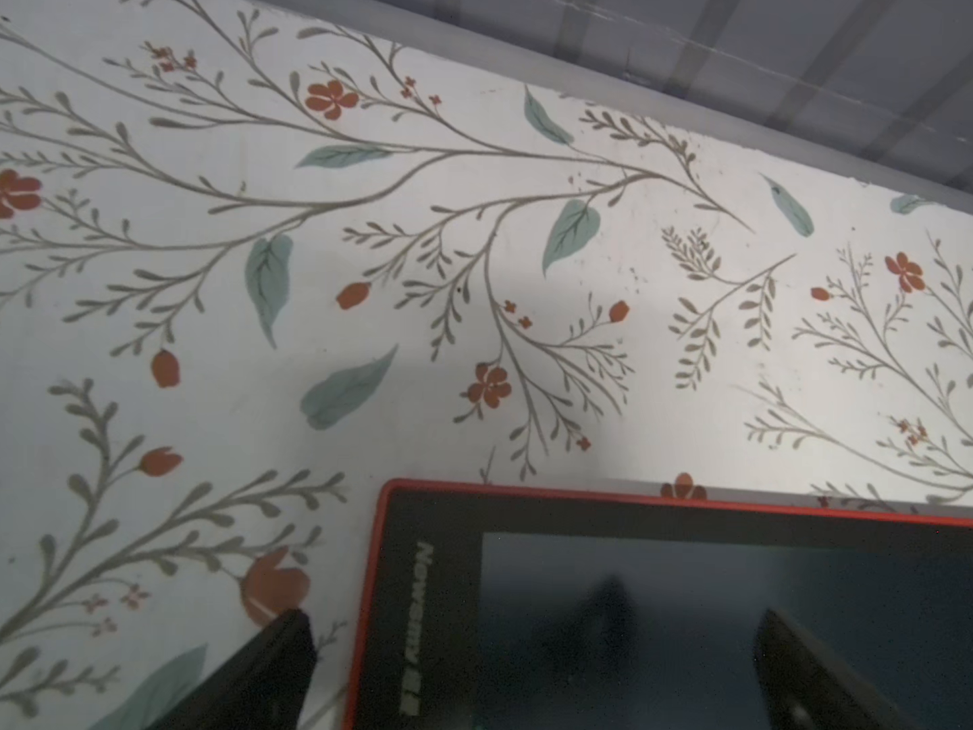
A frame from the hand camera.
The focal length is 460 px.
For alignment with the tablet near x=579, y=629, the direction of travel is right.
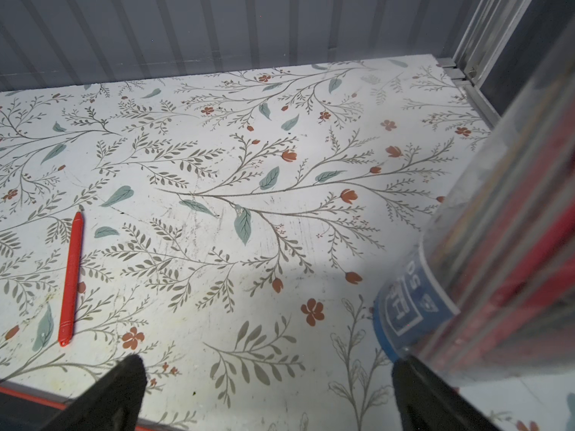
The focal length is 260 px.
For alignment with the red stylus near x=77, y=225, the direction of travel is left.
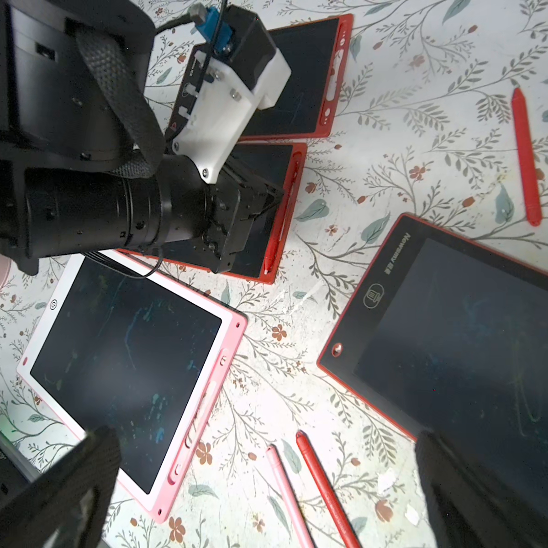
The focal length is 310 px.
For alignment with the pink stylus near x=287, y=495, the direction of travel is right.
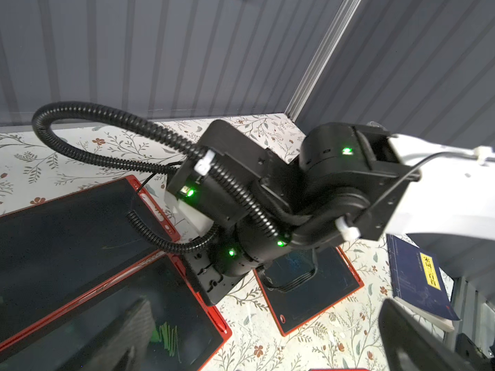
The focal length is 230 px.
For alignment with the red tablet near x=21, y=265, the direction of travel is left.
